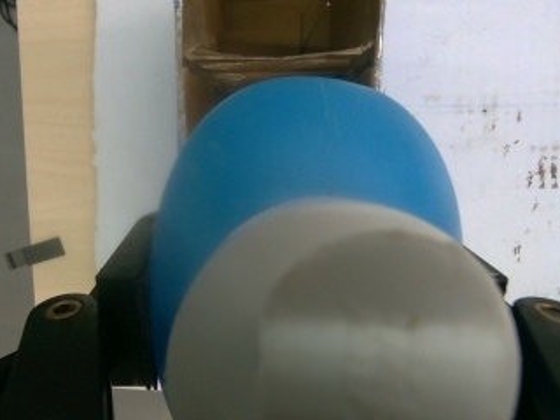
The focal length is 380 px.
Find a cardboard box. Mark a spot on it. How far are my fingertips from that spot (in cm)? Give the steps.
Where the fingertips would meet: pixel (274, 235), depth ≈ 11.4 cm
Cardboard box: pixel (252, 41), depth ≈ 34.7 cm
Forward = object depth - fingertip depth = 34.7 - 11.4 = 23.3 cm
Right of the fingertips ≈ 0.0 cm
Down from the fingertips ≈ -16.3 cm
Total distance = √(forward² + right² + down²) = √(23.3² + 0.0² + (-16.3)²) = 28.4 cm
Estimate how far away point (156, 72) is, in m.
0.37
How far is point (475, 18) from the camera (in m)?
0.34
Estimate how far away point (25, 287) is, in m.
1.09
